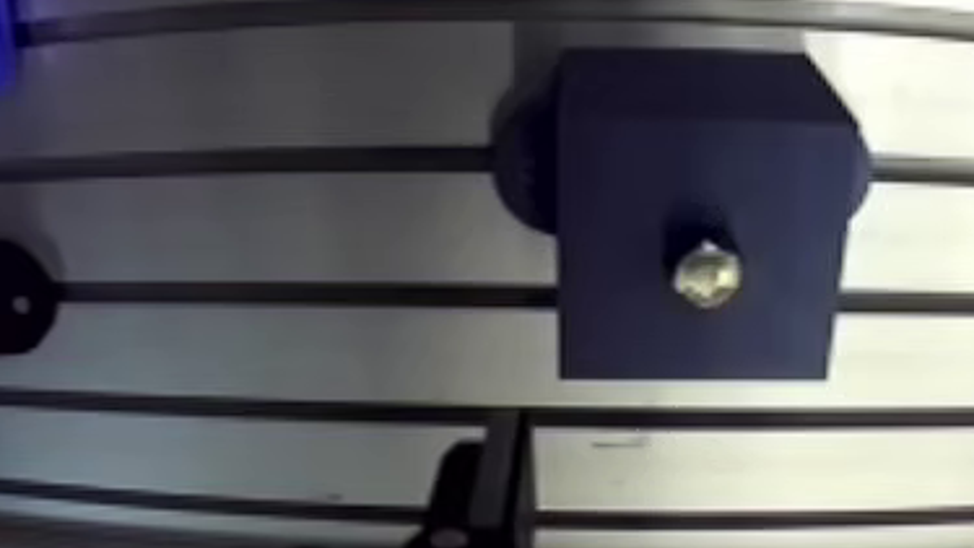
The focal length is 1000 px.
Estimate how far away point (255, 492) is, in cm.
38.3
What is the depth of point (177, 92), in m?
0.302
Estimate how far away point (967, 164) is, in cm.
31.9
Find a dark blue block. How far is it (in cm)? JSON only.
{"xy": [707, 141], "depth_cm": 23.8}
